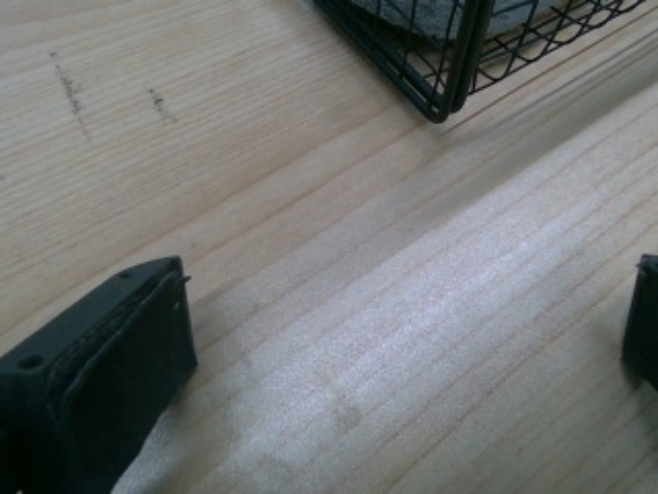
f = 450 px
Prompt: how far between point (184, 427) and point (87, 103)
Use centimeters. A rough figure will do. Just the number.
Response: 10

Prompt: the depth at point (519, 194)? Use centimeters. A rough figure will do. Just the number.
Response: 11

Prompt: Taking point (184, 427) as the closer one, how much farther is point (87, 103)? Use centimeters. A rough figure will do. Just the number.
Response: 4

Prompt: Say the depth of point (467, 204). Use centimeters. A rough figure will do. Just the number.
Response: 11

